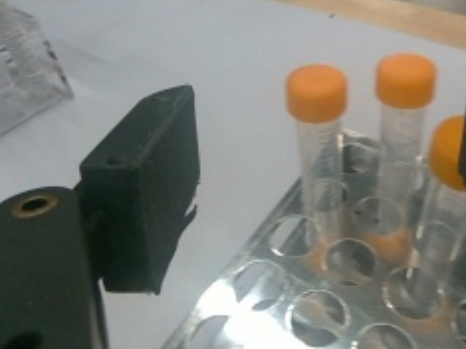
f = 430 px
From the camera's view, the space between the orange-capped tube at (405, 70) and the orange cap at (316, 84) lies on which side of the orange-capped tube, right or left?
A. right
B. left
Answer: B
In image pixels, stepping by dx = x of the orange-capped tube minus x of the orange cap at (316, 84) moves you which way, right or left?
A. left
B. right
Answer: B
